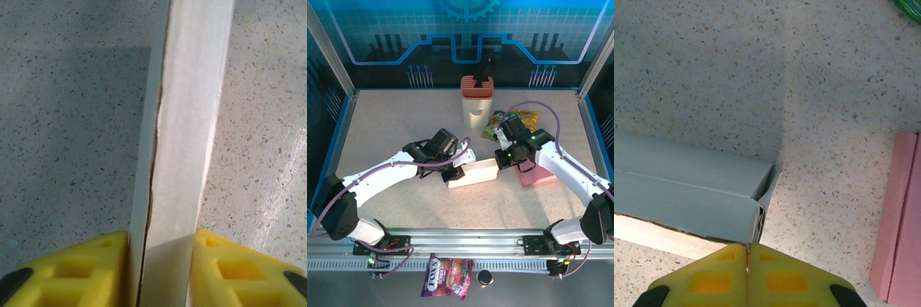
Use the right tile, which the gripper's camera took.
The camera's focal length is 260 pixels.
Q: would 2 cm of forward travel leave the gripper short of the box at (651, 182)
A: Yes
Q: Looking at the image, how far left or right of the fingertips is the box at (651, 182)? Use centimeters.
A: 5.5 cm to the left
